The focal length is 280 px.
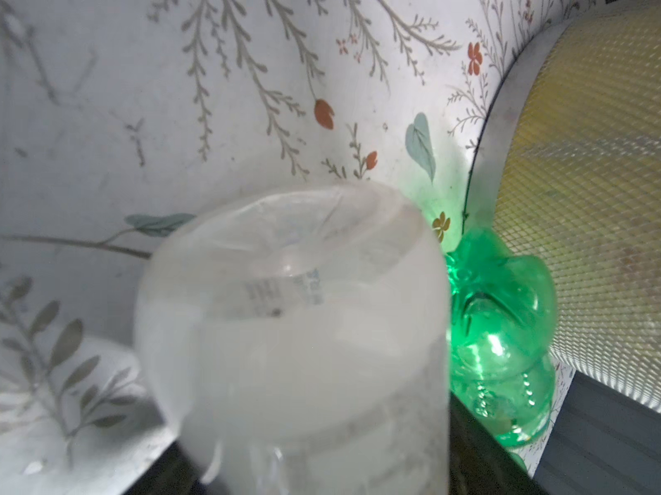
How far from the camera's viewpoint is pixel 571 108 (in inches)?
4.92

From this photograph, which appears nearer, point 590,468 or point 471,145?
point 471,145

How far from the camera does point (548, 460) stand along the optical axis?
1.775 feet

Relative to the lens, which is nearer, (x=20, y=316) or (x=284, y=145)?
(x=20, y=316)

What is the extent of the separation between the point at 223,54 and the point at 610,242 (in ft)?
0.506

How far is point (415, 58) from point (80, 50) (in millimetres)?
112

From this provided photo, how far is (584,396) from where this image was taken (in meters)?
0.547

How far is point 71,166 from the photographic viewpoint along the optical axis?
0.064 m

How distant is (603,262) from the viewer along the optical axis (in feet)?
0.374

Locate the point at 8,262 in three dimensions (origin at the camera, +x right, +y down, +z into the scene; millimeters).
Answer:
(-71, 3, 61)

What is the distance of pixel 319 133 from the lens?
0.324 ft

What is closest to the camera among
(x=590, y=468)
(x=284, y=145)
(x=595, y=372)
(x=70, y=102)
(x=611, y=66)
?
(x=70, y=102)

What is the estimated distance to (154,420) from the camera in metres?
0.088

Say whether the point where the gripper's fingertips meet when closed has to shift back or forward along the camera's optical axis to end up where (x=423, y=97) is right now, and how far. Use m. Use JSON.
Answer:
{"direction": "forward", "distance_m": 0.031}

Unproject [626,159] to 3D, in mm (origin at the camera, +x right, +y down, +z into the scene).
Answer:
(116, -32, 108)

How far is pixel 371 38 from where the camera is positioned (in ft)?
0.337

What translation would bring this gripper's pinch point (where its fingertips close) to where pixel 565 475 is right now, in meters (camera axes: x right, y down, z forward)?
(0.442, 0.351, 0.424)

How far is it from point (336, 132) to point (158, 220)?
65mm

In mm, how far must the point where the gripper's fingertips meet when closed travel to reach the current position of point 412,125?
113

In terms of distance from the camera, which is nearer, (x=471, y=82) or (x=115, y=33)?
(x=115, y=33)

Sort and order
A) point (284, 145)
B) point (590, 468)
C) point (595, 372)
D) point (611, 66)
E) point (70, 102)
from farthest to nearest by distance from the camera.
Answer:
point (590, 468), point (595, 372), point (611, 66), point (284, 145), point (70, 102)

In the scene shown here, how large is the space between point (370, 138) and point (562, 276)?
108 mm

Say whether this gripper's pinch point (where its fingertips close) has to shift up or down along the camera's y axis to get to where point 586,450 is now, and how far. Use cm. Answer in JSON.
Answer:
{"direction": "down", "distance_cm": 30.4}

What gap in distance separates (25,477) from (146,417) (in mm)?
27

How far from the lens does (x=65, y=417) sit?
74mm

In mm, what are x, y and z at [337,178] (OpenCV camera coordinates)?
(3, -25, 108)

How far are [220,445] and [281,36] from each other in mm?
104
